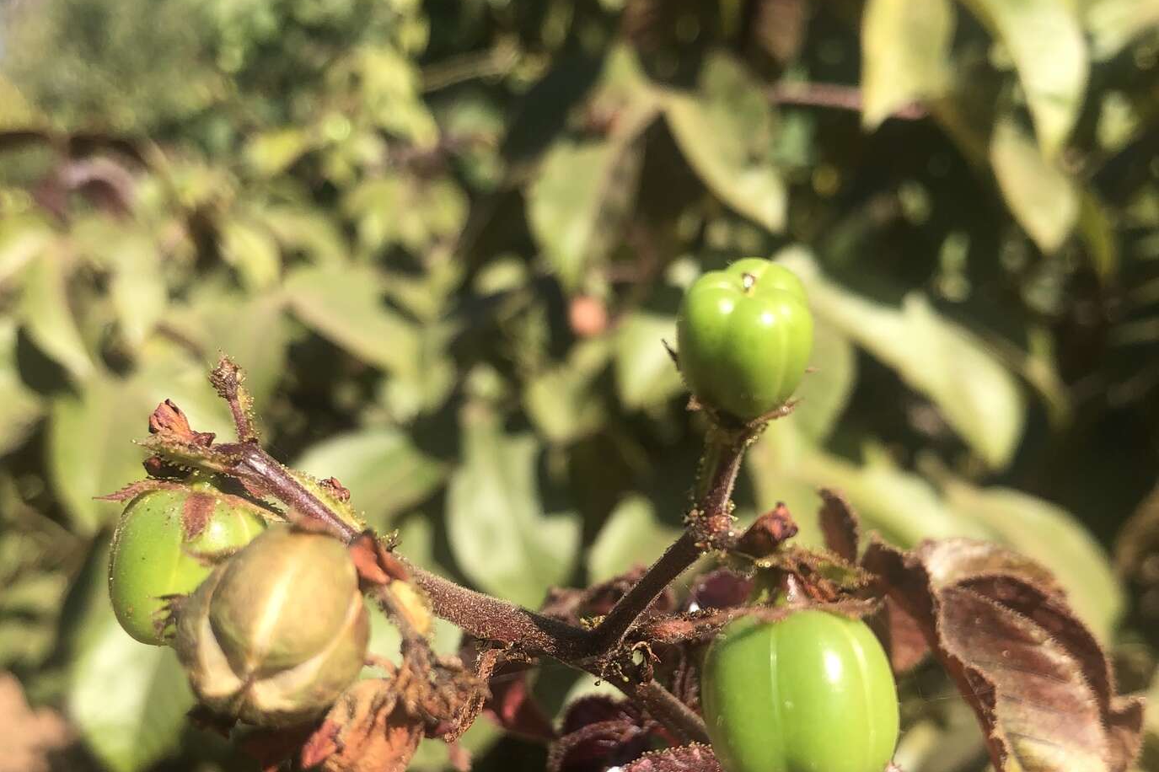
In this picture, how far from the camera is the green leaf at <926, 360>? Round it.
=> 20 cm
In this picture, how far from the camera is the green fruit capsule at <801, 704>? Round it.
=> 9 cm
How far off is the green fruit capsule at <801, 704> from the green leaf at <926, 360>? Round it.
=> 12 cm
